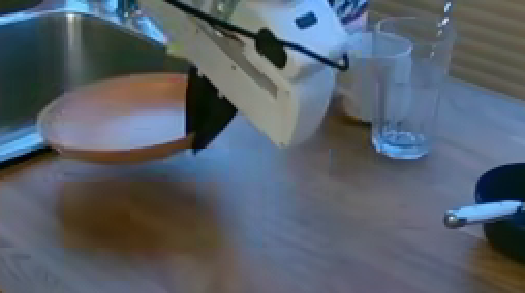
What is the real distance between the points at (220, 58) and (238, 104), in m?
0.039
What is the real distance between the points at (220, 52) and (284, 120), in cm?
8.0
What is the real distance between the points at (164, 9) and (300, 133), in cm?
16.8
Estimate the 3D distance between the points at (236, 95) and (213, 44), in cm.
4.5
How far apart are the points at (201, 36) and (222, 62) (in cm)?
2.9
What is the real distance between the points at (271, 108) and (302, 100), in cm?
4.1
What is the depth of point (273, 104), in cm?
63.3
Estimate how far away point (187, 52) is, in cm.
68.3
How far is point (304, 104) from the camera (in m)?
0.604
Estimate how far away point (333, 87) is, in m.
0.622
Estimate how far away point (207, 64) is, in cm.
67.0
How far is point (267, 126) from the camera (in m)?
0.648
